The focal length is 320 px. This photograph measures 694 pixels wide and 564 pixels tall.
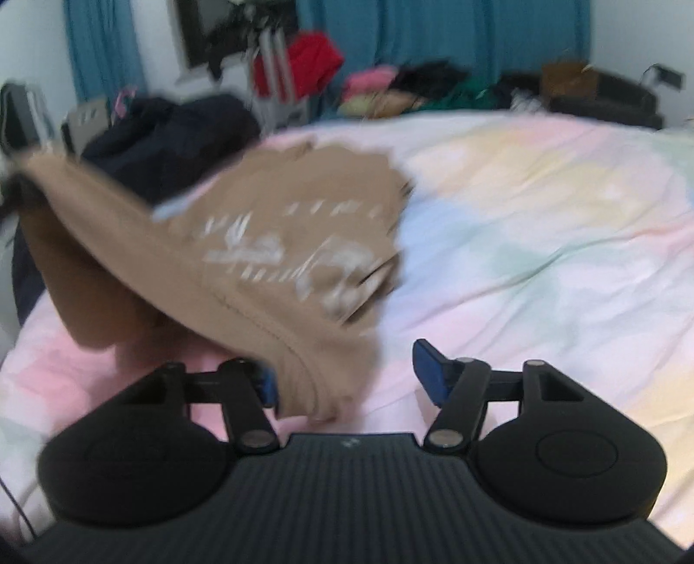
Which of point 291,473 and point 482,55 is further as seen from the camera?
point 482,55

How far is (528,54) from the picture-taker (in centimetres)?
127.1

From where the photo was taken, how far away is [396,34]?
4.142ft

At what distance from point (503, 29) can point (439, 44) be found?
396mm

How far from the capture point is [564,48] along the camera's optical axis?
1.22m

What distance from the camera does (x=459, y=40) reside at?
1.27 m

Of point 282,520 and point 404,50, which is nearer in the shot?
point 282,520

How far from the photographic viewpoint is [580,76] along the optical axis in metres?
1.05

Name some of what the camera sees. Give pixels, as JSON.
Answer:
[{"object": "tan sweatshirt", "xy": [269, 243]}]

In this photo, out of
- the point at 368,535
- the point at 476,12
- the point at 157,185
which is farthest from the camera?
the point at 476,12

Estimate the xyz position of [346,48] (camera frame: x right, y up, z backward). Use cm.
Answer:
(-3.5, 108.5, -129.5)

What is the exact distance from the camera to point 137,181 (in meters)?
0.45

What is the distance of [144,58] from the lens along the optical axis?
1.33m

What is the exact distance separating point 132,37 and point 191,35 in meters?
0.40

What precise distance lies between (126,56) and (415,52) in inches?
66.44

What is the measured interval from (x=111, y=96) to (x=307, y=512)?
89.31 inches

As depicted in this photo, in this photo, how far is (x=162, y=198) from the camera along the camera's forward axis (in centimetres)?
47.4

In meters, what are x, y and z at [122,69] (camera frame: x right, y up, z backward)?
(-1.395, 1.227, -1.268)
